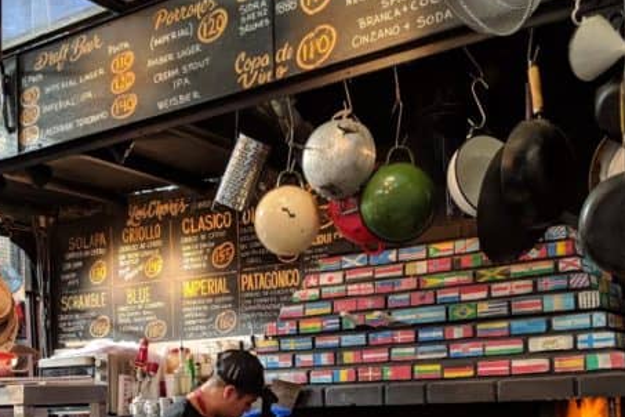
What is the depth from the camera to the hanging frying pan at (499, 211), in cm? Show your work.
Edge pixels: (490, 161), (532, 248)
Real span across the view ≈ 30.7 cm
Apparent span = √((532 - 490)² + (248 - 161)²) = 97 px
Focal length ≈ 840 px
Distance from the camera = focal length · real span / apparent span = 840 · 30.7 / 97 = 265.9 cm
